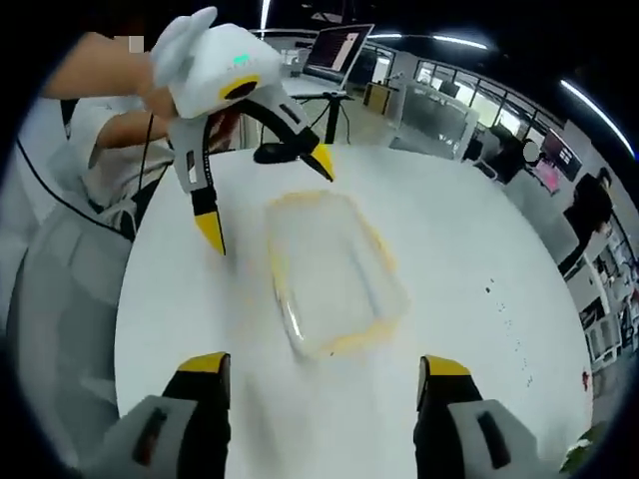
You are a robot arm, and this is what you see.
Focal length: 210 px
### Along the viewing direction, how far away is pixel (165, 257)? (in centimetres) Write numbers in words.
Twenty-five centimetres.

### Point to the container.
(334, 274)

